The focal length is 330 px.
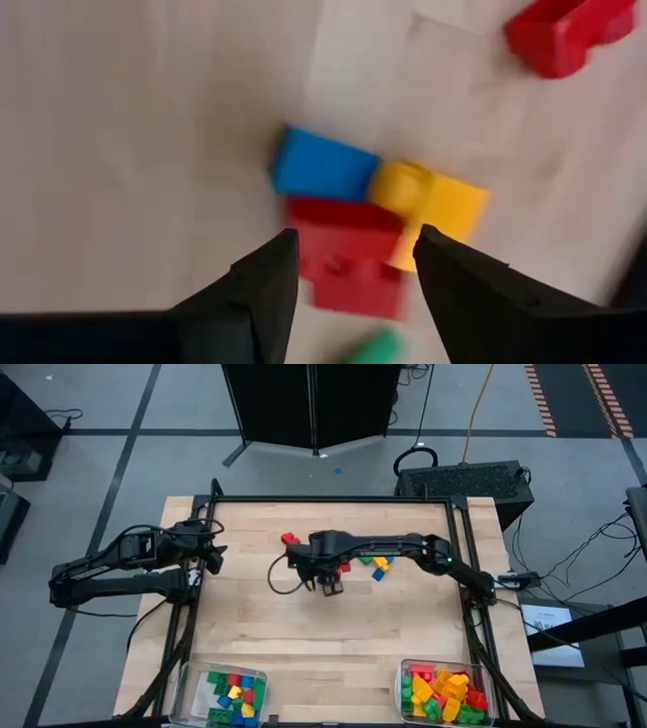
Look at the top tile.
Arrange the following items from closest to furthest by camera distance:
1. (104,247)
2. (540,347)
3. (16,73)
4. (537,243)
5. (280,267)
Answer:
(540,347), (280,267), (16,73), (104,247), (537,243)

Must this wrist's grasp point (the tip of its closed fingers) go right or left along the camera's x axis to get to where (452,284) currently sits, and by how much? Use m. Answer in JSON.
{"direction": "right", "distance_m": 0.021}

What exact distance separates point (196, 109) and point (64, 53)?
0.055 meters

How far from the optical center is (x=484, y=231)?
0.228 meters

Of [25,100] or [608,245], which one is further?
[608,245]

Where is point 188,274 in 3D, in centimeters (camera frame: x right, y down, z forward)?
(-7.6, 5.0, 18.1)

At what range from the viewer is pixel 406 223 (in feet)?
0.551

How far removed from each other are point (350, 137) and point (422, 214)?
5.5 cm

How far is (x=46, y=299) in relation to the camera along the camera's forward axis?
0.164 meters

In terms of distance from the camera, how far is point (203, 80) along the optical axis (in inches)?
5.96

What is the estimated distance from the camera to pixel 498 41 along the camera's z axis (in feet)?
0.603

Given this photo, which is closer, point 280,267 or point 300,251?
point 280,267

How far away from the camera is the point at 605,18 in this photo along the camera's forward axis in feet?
0.544

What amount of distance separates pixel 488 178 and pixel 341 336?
0.145m

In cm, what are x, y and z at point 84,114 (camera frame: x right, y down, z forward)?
(-10.6, -3.1, 14.3)

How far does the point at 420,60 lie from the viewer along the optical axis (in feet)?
0.576

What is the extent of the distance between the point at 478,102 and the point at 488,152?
0.034 meters

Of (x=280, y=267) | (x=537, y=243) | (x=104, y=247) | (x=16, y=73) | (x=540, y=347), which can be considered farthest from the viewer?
(x=537, y=243)

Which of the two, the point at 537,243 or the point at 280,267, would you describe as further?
the point at 537,243

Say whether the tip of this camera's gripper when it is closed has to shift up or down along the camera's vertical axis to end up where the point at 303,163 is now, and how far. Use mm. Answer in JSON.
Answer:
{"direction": "up", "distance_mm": 28}

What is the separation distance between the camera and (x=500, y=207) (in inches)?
8.83

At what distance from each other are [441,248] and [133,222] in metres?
0.148

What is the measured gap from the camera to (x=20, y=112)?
13.7 cm

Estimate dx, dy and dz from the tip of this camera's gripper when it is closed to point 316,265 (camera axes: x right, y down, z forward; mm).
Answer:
(-15, 23, 58)

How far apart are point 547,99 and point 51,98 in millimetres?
267

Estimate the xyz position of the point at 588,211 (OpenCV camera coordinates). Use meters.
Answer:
(0.203, 0.022, 0.249)

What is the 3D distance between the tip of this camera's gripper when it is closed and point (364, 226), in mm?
52
